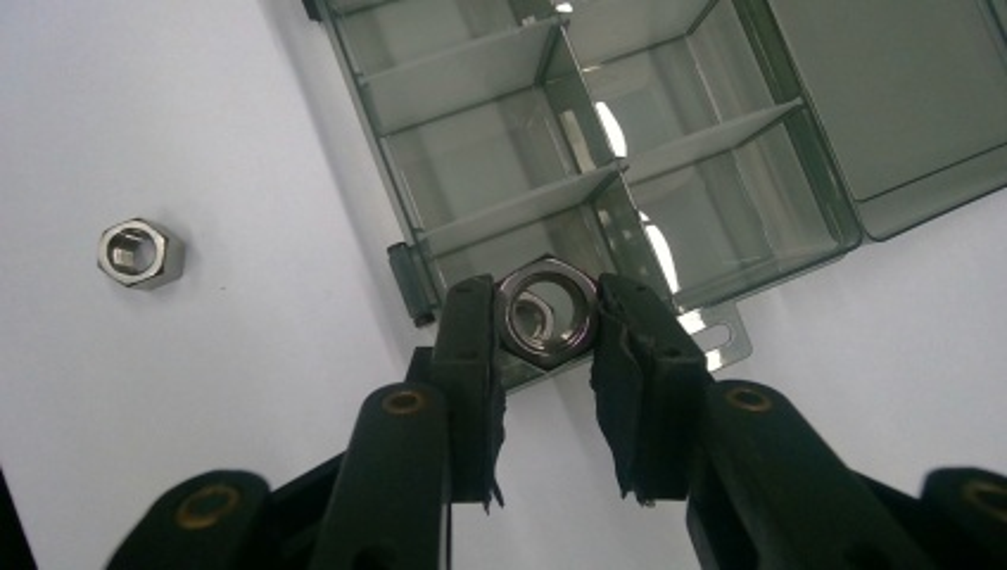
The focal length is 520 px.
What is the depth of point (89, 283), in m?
0.17
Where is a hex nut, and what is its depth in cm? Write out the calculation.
Location: (141, 252)
Edges: (141, 219), (141, 288)
Size in pixels = 288 - 219 = 69 px
Actual size ≈ 2.2 cm
Distance from the camera = focal length × actual size / size in pixels = 520 × 2.2 / 69 = 16.6 cm
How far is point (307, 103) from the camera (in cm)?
18.6
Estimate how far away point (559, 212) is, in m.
0.19
